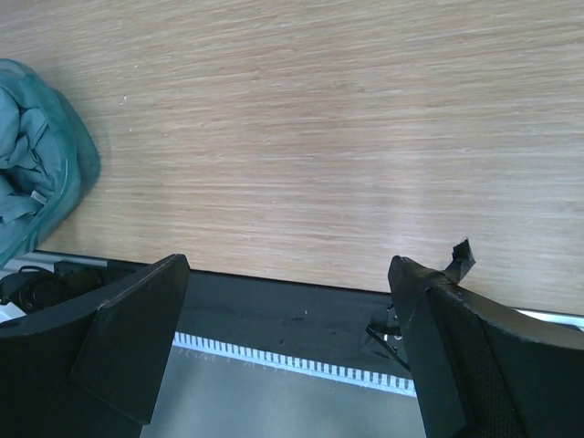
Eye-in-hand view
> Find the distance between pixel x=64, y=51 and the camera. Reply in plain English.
It's about 59.6 centimetres away.
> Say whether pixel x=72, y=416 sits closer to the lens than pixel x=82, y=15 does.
Yes
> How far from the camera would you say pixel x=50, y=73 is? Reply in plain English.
The depth is 61.6 centimetres.
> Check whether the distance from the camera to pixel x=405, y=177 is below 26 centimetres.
No
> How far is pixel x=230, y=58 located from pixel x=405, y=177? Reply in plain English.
It's about 28.2 centimetres.
